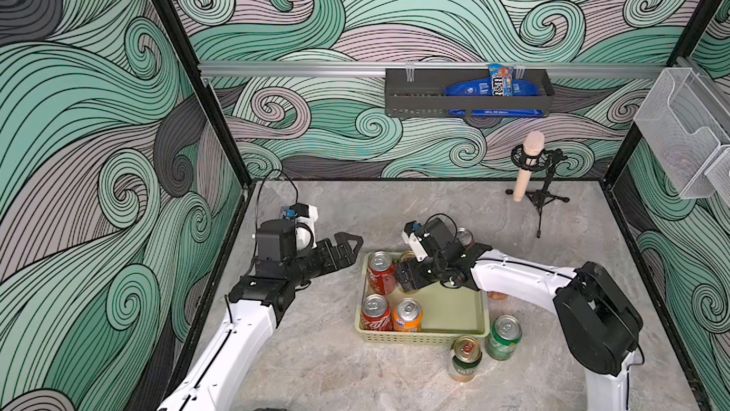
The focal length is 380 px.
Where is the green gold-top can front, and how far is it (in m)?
(467, 351), 0.772 m
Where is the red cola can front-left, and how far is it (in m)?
(376, 308), 0.830 m
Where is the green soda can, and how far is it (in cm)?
(503, 342), 79.2 cm
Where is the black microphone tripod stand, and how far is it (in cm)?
(542, 166), 94.9 cm
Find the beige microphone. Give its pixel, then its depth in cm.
(535, 141), 91.7 cm
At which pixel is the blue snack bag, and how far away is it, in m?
(523, 87), 0.939 m
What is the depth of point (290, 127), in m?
1.13
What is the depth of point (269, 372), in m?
0.85
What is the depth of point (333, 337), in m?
0.91
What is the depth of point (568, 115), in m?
1.10
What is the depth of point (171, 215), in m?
0.90
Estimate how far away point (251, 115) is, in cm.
109.9
